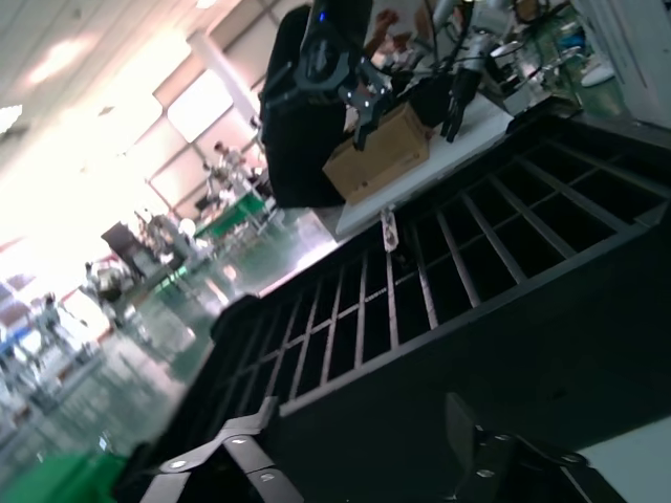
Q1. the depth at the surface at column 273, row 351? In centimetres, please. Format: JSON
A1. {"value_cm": 50.5}

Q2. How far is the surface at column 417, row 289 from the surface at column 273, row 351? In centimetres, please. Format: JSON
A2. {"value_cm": 19.7}

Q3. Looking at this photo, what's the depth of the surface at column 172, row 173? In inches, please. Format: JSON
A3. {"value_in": 292.2}

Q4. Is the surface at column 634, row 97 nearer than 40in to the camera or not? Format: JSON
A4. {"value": false}

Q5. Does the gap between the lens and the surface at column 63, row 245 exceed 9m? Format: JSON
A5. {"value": false}

